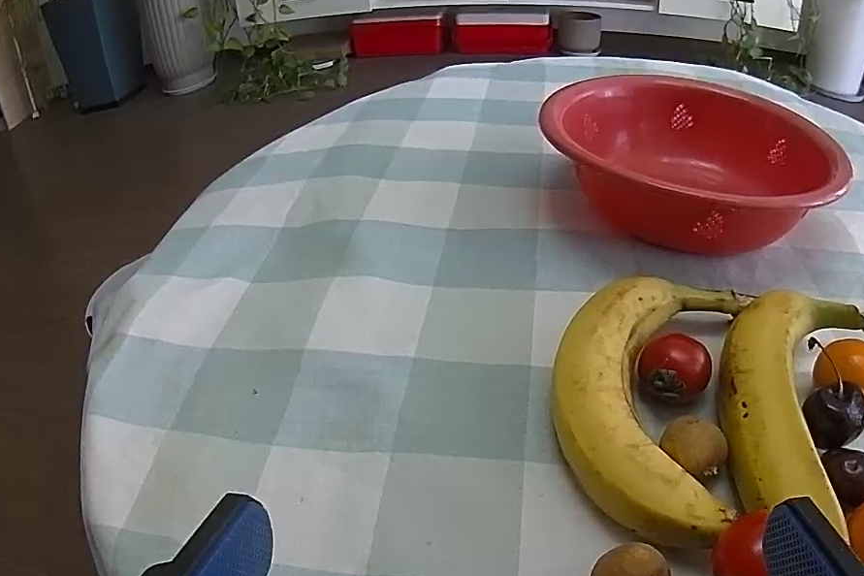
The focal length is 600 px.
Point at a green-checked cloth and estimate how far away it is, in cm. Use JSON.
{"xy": [337, 337], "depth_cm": 28.3}
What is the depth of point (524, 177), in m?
0.402
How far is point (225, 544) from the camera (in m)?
0.090
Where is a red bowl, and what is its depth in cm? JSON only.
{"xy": [692, 167], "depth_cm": 41.8}
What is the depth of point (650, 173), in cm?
41.0
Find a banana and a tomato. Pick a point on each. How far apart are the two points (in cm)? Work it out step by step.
Banana: at (633, 482), depth ≈ 19.7 cm
Tomato: at (671, 364), depth ≈ 24.4 cm
Difference across the image ≈ 4.5 cm
Depth difference = 24.4 − 19.7 = 4.7 cm
Straight-line distance = √(difference across the image² + depth difference²) = √(4.5² + 4.7²) = 6.5 cm
